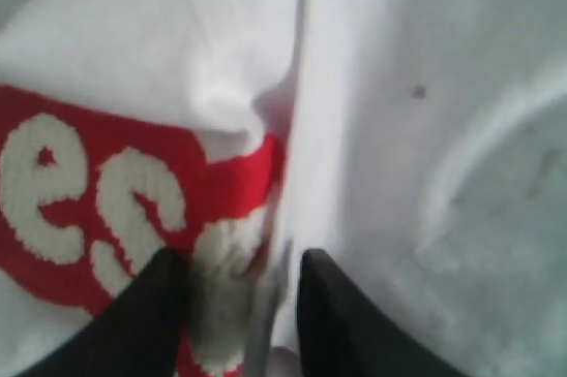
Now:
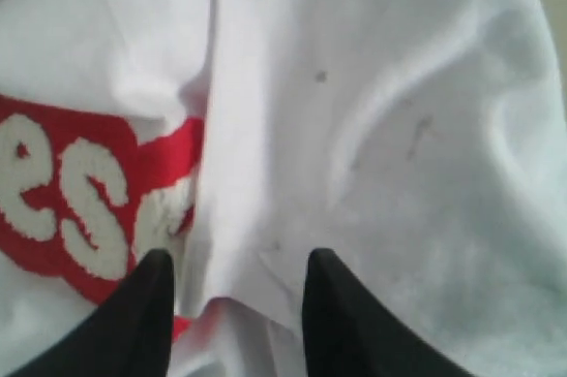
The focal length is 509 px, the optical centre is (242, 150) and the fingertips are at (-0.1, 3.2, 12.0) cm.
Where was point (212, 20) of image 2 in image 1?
[300, 17]
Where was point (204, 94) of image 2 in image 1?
[287, 105]
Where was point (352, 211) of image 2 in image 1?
[450, 255]
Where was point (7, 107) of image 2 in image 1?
[31, 106]
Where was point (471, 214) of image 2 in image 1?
out of view
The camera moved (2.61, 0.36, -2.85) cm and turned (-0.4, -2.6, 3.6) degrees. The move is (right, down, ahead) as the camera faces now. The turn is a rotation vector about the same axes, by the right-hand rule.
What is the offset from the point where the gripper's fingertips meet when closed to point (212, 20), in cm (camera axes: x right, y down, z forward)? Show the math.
In image 1: (300, 17)
Lens distortion: small
With the camera's turn undone = (300, 17) rotated by (0.4, 2.6, -3.6) degrees = (315, 8)
Disparity in x = 315 - 212 = 103 px
Pixels from centre = 315 - 242 = 73 px
Depth = (focal length * move right - pixels from centre * move ahead) / disparity = (509 * 2.61 - 73 * (-2.85)) / 103 = (1328.49 - (-208.05)) / 103 = 1536.54 / 103 = 14.9 cm
Right of the camera = (x - centre x) * depth / focal length = (212 - 242) * 14.9 / 509 = -0.9 cm
Down from the camera = (y - centre y) * depth / focal length = (20 - 150) * 14.9 / 509 = -3.8 cm
From the fingertips = (right, down, depth) - fingertips = (-0.9, -3.8, 14.9) - (-0.1, 3.2, 12.0) = (-0.8, -7.0, 2.9) cm
Would closing now pinch that exact spot? no
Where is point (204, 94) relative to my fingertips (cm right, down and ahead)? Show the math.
In image 1: (287, 105)
Lens distortion: small
With the camera's turn undone = (287, 105) rotated by (0.4, 2.6, -3.6) degrees = (307, 98)
Disparity in x = 307 - 204 = 103 px
Pixels from centre = 307 - 242 = 65 px
Depth = (focal length * move right - pixels from centre * move ahead) / disparity = (509 * 2.61 - 65 * (-2.85)) / 103 = (1328.49 - (-185.25)) / 103 = 1513.74 / 103 = 14.7 cm
Right of the camera = (x - centre x) * depth / focal length = (204 - 242) * 14.7 / 509 = -1.1 cm
Down from the camera = (y - centre y) * depth / focal length = (94 - 150) * 14.7 / 509 = -1.6 cm
From the fingertips = (right, down, depth) - fingertips = (-1.1, -1.6, 14.7) - (-0.1, 3.2, 12.0) = (-1.0, -4.8, 2.7) cm
Would closing now pinch that exact spot? no
